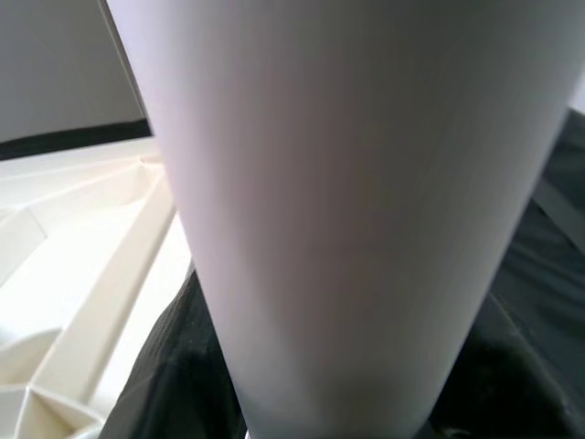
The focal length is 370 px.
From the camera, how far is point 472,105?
0.039 meters
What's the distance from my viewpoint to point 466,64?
0.037 meters
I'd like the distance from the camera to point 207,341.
0.059 meters
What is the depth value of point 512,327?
0.059 meters
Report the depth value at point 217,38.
0.037 meters
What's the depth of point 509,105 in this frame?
0.040 meters
